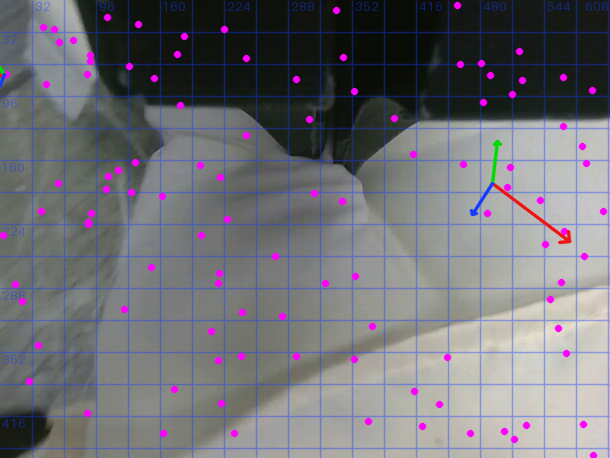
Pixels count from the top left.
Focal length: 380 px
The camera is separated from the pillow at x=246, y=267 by 15.0 cm.
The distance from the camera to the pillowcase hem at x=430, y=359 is 16.6 cm.
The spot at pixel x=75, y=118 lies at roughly 29.6 cm from the camera.
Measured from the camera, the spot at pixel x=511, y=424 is 16.7 cm away.
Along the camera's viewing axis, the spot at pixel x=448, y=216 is 18.3 cm out.
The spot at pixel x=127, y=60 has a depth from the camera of 3.1 cm.
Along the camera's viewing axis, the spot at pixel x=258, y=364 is 14.9 cm out.
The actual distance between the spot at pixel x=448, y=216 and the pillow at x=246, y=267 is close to 10.1 cm.
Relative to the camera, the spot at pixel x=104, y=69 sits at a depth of 3.2 cm.
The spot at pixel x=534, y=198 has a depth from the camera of 18.7 cm.
